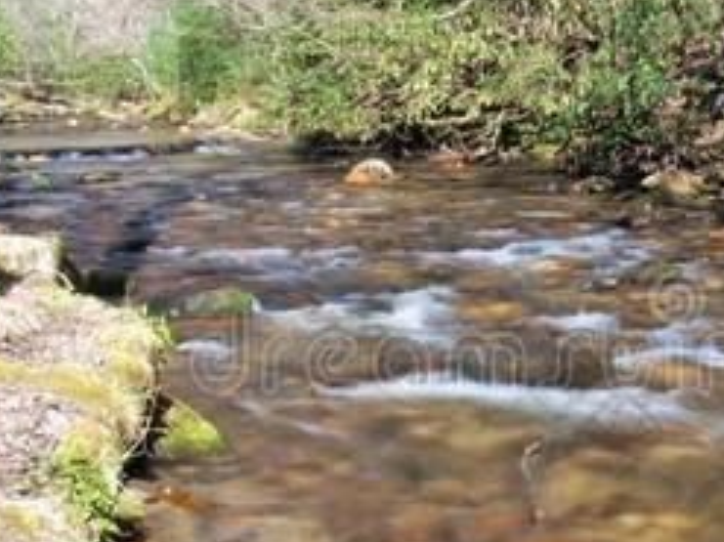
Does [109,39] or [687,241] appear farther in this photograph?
[109,39]

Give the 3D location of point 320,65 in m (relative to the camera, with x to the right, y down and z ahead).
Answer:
(-0.58, -3.04, 20.51)

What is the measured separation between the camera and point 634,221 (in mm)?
12270

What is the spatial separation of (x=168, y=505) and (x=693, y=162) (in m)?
10.3

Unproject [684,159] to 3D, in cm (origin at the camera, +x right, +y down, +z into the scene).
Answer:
(350, -122, 1453)

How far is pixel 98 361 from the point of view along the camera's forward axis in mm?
5898

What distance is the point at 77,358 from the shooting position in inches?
231

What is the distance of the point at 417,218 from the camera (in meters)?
13.2

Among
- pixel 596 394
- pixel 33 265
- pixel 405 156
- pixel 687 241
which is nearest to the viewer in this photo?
pixel 596 394

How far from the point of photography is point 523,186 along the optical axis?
15.3 meters

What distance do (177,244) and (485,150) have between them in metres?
7.09

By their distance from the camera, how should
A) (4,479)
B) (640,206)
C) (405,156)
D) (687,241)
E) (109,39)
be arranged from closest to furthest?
1. (4,479)
2. (687,241)
3. (640,206)
4. (405,156)
5. (109,39)

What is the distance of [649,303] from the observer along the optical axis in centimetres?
888

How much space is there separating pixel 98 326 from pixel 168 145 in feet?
54.5

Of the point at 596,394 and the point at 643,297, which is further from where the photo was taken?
the point at 643,297

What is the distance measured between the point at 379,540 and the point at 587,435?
5.03ft

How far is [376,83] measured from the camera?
1967 cm

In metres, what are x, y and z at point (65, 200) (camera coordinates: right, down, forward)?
(-3.31, -0.79, 15.93)

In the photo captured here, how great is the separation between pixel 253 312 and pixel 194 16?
62.9ft

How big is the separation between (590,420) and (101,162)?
15185 millimetres

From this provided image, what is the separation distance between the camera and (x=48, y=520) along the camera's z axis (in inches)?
162

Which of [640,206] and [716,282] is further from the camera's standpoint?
[640,206]

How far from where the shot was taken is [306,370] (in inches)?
293
